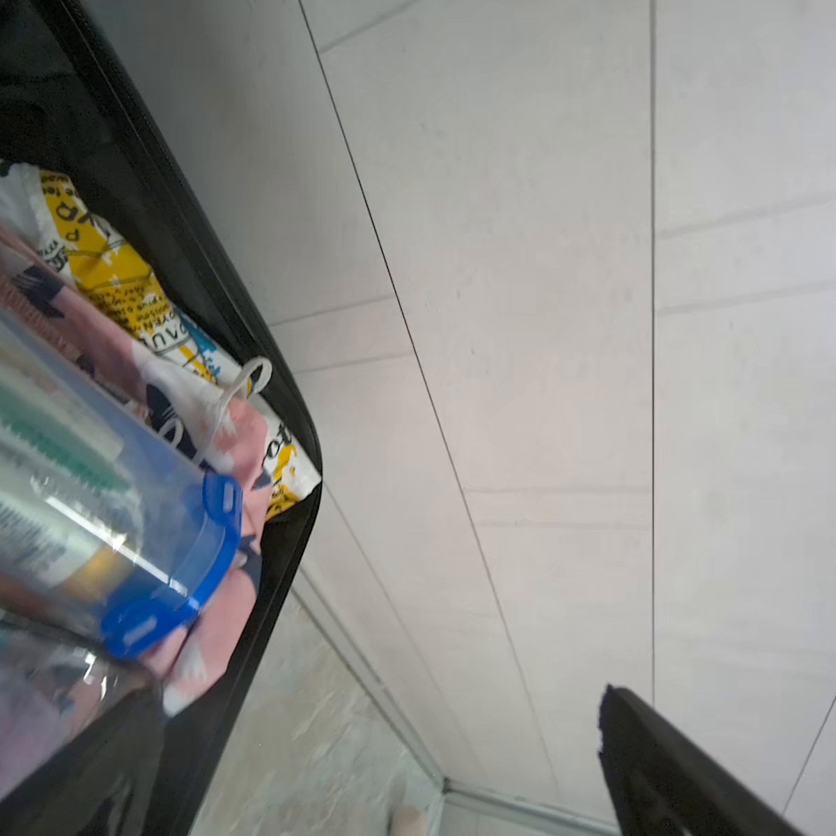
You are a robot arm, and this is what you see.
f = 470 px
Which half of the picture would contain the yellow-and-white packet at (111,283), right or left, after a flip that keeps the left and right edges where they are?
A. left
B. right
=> A
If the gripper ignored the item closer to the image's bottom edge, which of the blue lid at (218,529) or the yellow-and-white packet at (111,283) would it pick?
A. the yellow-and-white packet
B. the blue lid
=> A
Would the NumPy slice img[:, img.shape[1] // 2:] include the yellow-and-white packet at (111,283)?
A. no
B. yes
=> A
